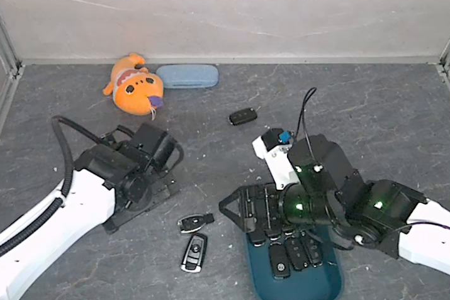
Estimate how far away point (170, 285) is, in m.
0.864
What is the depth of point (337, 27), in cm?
118.9
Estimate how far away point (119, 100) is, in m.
1.076
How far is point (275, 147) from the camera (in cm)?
69.0
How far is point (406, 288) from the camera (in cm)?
85.7
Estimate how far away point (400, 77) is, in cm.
120.4
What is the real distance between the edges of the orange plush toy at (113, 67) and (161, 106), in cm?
16.3
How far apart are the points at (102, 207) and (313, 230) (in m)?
0.517
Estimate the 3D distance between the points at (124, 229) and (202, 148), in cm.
25.3
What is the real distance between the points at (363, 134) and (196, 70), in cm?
43.7
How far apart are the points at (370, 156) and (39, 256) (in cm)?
78.9
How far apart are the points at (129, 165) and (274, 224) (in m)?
0.232
